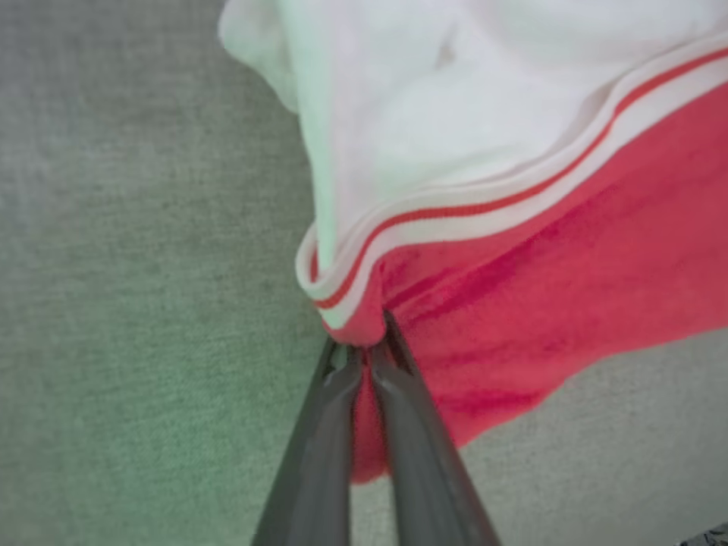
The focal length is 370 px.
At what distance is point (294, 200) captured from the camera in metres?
0.096

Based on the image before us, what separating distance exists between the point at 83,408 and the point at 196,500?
42mm

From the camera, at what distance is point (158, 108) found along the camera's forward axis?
84 mm

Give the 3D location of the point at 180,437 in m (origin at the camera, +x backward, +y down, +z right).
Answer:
(-0.105, 0.046, -0.051)

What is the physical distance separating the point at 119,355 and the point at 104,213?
0.036 meters

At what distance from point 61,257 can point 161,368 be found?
0.036 m

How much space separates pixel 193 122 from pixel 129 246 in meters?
0.034

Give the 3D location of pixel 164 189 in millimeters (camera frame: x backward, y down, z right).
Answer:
(-89, -20, -48)

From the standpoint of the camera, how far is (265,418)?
0.109 m

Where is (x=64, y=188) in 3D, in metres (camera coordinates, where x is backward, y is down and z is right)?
(-0.082, -0.019, -0.067)

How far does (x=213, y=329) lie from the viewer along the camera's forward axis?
0.328 feet

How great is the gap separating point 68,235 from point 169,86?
0.042 metres

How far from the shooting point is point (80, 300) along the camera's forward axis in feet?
0.296

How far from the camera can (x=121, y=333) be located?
95 mm

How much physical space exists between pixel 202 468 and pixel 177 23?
0.116 m

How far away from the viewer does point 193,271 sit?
0.312 feet

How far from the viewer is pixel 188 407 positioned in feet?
0.339

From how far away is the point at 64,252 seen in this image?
87 mm
